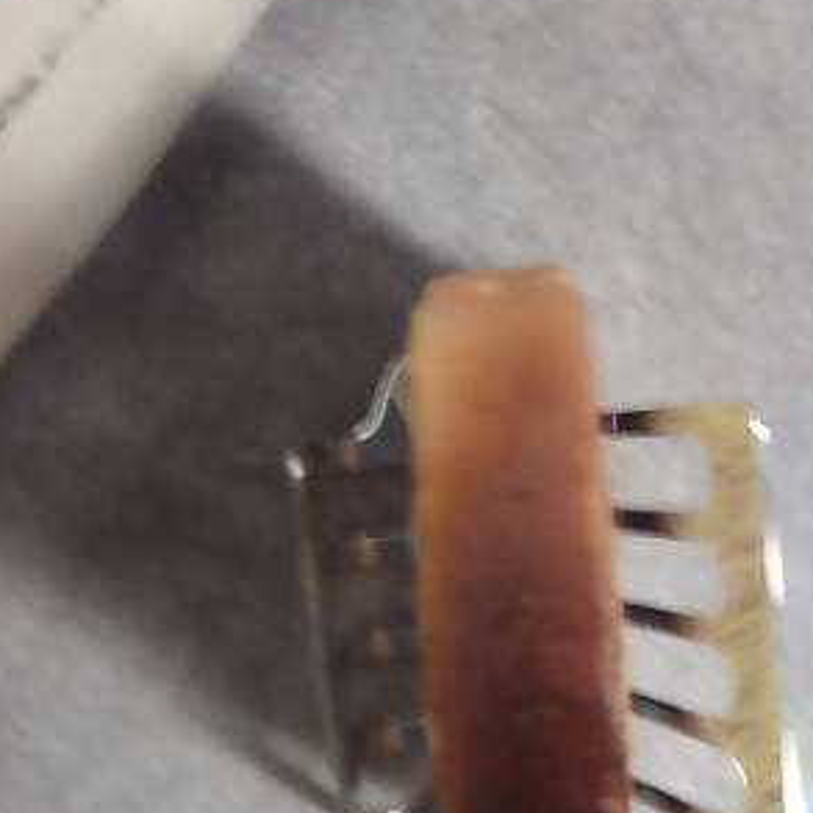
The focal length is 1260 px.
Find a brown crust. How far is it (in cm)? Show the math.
Position in the image: (517, 600)
Endpoints: (421, 603), (618, 591)
Size in pixels = √((618 - 421)² + (603 - 591)²) = 197 px
Physical size ≈ 1.6 cm
Depth = focal length × physical size / size in pixels = 1260 × 1.6 / 197 = 10.2 cm
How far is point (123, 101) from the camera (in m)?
0.157
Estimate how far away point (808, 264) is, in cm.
27.1
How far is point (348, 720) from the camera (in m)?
0.250
